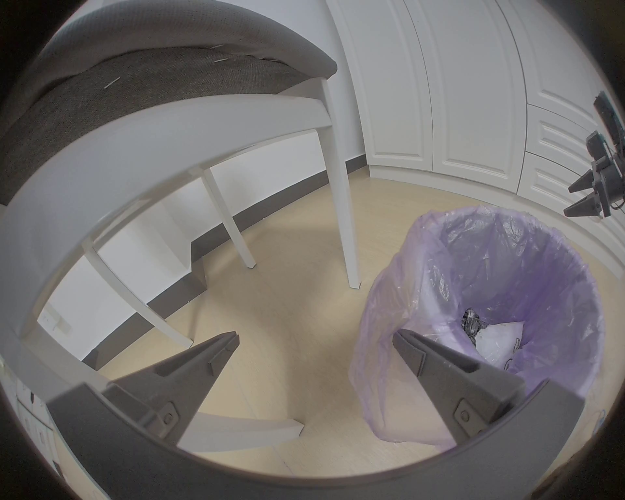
Operator: Check whether the spot at (396, 126) lies at a greater depth than the spot at (200, 311).
Robot: yes
Operator: Check whether the spot at (351, 150) lies at a greater depth than the spot at (278, 223).
Robot: yes
Operator: Check whether the spot at (263, 368) lies at a greater depth than the spot at (272, 313).
Robot: no
Operator: Compute the depth of the spot at (302, 256) in camera coordinates. No need to be exact.
Robot: 559 millimetres
Operator: The spot at (278, 223) and the spot at (272, 313): distance? No need to be exact.
Robot: 491 millimetres
